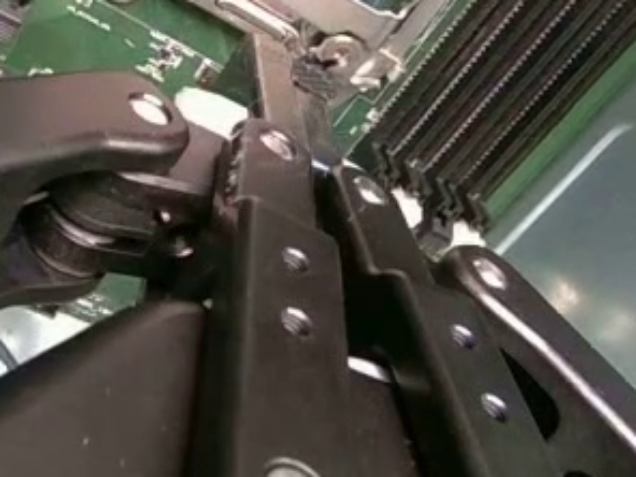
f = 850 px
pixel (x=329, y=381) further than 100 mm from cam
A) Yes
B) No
B

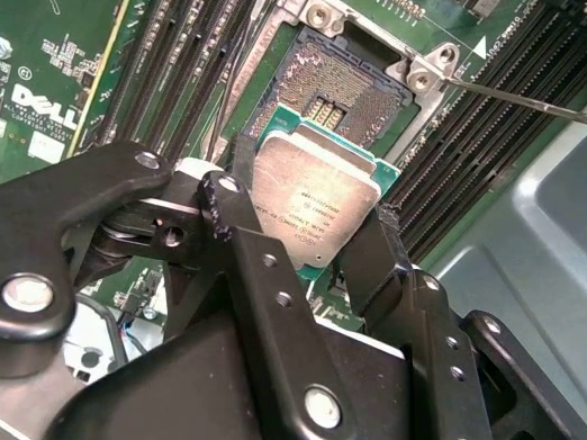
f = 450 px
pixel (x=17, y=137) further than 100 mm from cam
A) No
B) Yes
B

